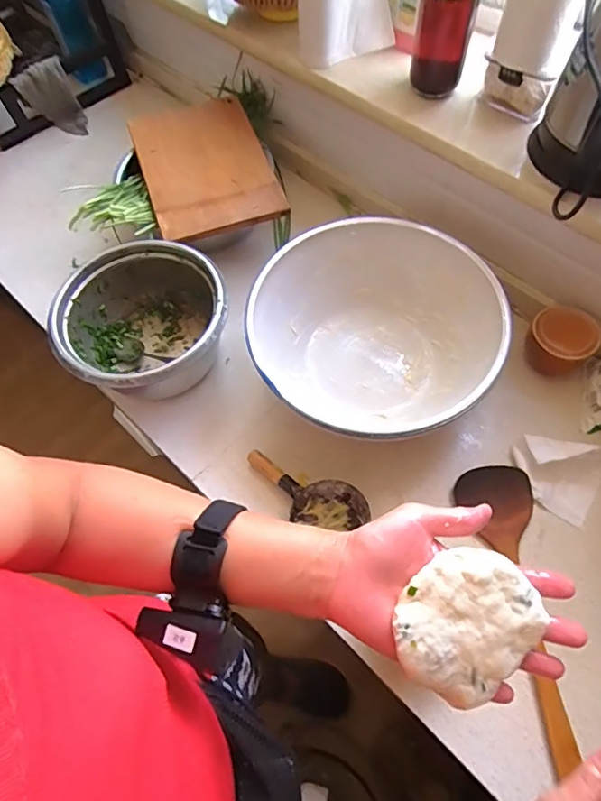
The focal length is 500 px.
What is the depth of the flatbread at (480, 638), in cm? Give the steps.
Endpoints: (512, 562), (414, 681)
True size ≈ 10.2 cm
Size in the image = √((512 - 414)² + (681 - 562)²) = 154 px
Depth = focal length · true size / size in the image = 500 · 10.2 / 154 = 33.1 cm
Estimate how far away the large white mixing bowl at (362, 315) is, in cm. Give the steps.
Endpoints: (244, 329), (511, 329)
True size ≈ 37.0 cm
Size in the image = 511 - 244 = 267 px
Depth = focal length · true size / size in the image = 500 · 37.0 / 267 = 69.3 cm
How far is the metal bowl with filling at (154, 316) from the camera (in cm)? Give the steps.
Endpoints: (46, 320), (226, 320)
True size ≈ 26.0 cm
Size in the image = 226 - 46 = 180 px
Depth = focal length · true size / size in the image = 500 · 26.0 / 180 = 72.2 cm
